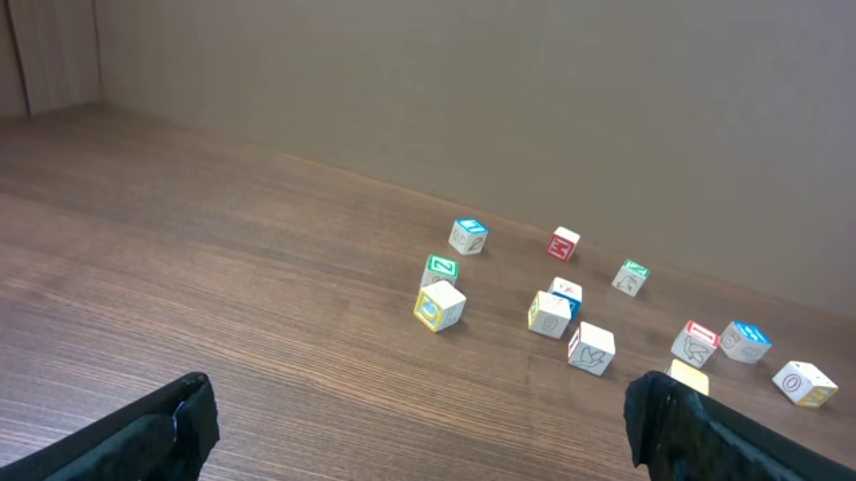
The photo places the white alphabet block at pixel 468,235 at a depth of 500 millimetres.
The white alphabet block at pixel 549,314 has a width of 36 millimetres.
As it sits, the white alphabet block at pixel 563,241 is 31 millimetres tall.
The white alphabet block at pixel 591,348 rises 30 millimetres from the table.
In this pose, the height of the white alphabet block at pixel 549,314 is 30 millimetres.
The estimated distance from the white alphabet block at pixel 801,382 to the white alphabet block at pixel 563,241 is 271 millimetres.
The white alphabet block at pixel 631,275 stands 31 millimetres high.
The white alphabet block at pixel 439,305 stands 31 millimetres high.
